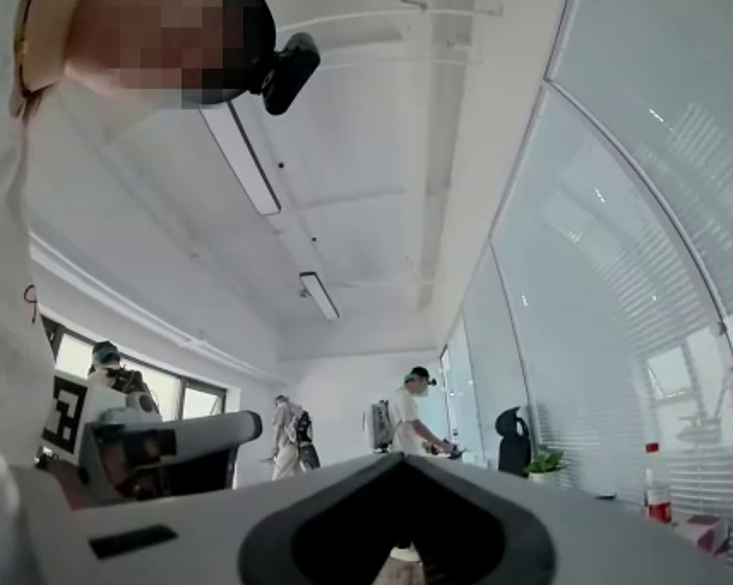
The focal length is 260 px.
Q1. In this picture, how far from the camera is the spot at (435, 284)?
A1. 4284 millimetres

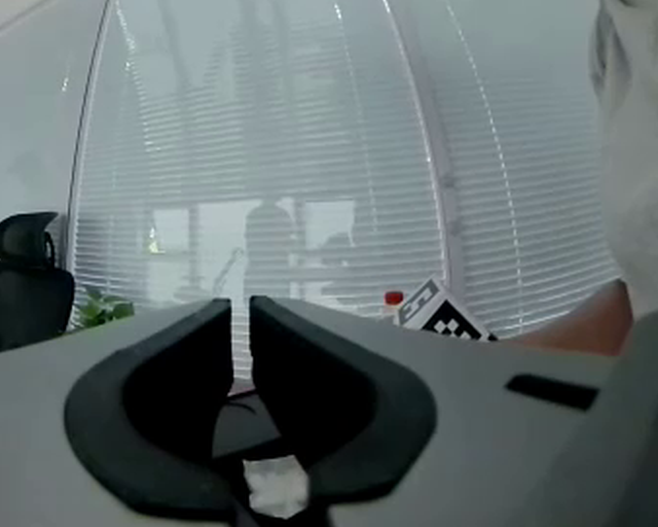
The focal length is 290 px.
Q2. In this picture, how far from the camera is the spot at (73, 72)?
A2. 677 millimetres

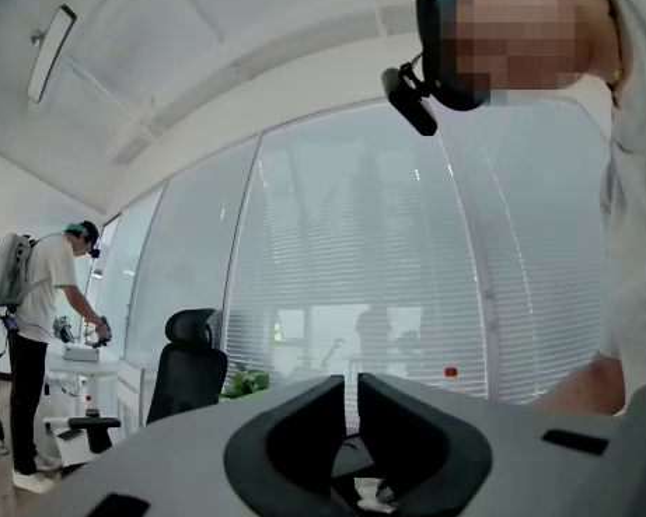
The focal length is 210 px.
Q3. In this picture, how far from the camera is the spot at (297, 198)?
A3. 1054 millimetres

